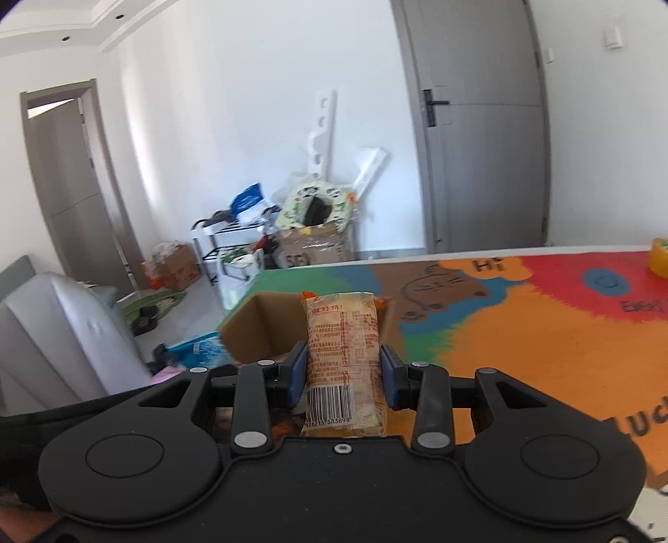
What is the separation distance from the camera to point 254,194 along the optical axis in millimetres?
1976

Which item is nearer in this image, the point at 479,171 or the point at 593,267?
the point at 593,267

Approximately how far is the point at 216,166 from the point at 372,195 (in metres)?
1.118

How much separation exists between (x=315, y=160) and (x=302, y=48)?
731 millimetres

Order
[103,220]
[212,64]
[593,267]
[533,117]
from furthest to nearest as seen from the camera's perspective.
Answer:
[103,220] → [212,64] → [533,117] → [593,267]

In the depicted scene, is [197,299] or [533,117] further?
[197,299]

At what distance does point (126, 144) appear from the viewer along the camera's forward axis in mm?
1983

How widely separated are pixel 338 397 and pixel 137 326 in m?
2.278

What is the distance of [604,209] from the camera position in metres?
1.006

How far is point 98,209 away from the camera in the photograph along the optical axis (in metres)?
2.023

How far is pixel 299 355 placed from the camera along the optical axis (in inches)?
4.65

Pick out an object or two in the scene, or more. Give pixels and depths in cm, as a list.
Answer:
- colourful cartoon mat [543,326]: 33.8 cm
- pale orange snack pack [342,334]: 13.3 cm

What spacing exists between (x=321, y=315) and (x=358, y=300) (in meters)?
0.018

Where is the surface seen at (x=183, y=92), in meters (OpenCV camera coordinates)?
(-1.139, -1.310, 1.736)

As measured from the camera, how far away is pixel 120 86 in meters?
1.738

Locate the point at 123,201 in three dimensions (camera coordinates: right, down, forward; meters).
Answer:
(-1.863, -0.633, 2.120)

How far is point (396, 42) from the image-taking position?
1.397 metres

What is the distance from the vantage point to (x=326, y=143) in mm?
1715
